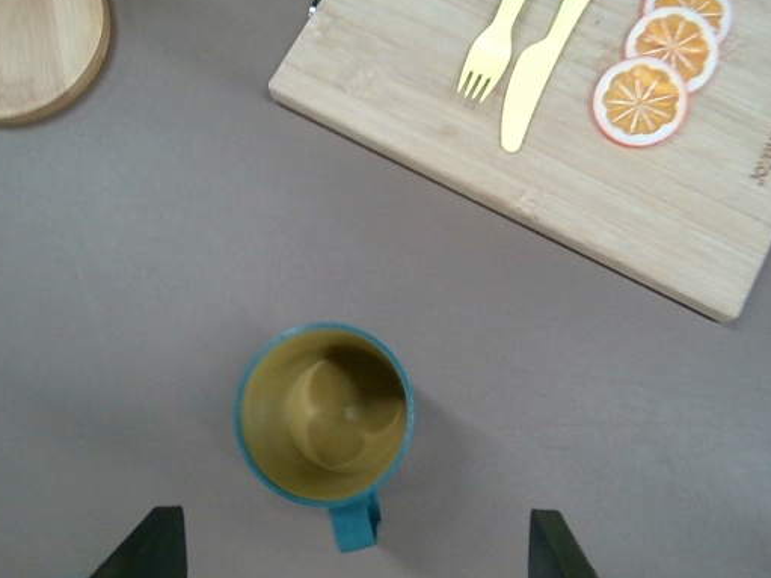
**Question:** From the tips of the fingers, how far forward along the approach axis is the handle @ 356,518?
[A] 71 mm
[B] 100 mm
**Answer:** B

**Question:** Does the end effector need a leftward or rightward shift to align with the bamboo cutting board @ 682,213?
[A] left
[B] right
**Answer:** B

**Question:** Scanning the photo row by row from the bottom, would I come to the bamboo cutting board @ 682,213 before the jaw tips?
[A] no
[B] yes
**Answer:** A

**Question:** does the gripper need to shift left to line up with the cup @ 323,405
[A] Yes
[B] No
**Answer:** A

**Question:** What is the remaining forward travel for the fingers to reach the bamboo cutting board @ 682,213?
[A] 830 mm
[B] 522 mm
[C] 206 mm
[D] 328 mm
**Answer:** C

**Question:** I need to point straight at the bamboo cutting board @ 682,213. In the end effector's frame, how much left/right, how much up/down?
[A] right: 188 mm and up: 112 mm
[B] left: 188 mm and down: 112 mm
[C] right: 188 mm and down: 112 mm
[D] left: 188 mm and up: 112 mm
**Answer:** A

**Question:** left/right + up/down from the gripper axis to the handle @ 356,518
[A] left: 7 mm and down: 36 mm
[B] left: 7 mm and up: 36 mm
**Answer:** A

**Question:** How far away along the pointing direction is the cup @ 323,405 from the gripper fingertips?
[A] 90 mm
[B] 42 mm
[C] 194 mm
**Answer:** C

